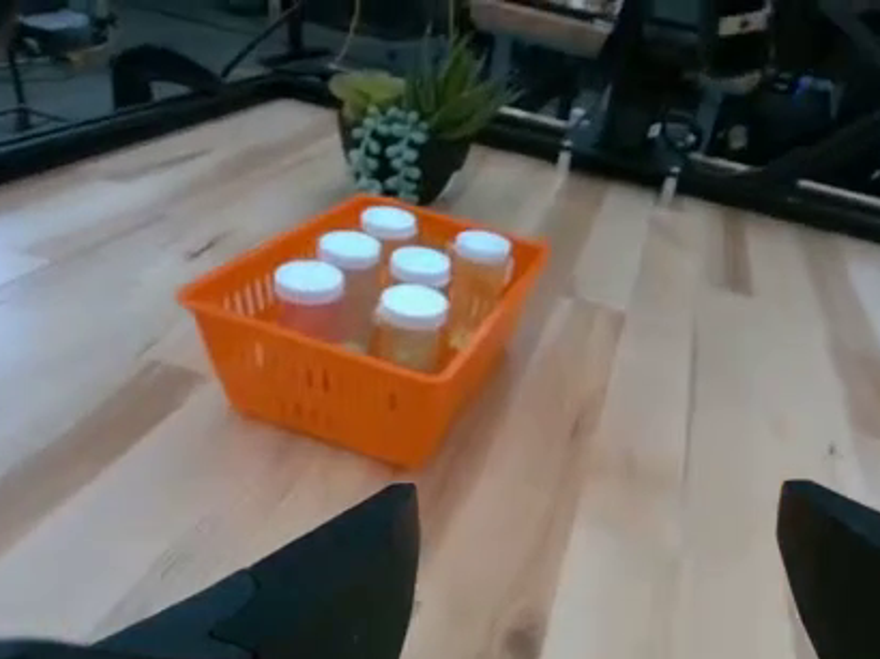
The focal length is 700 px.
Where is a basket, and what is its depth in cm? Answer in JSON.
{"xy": [331, 393], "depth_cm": 26.7}
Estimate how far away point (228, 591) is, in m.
0.071
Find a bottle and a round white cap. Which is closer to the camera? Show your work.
Bottle: pixel (413, 310), depth ≈ 27.2 cm
Round white cap: pixel (350, 247), depth ≈ 30.6 cm
Comparison: 27.2 < 30.6
Answer: bottle
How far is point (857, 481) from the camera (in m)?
0.342
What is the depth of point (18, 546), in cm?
22.5
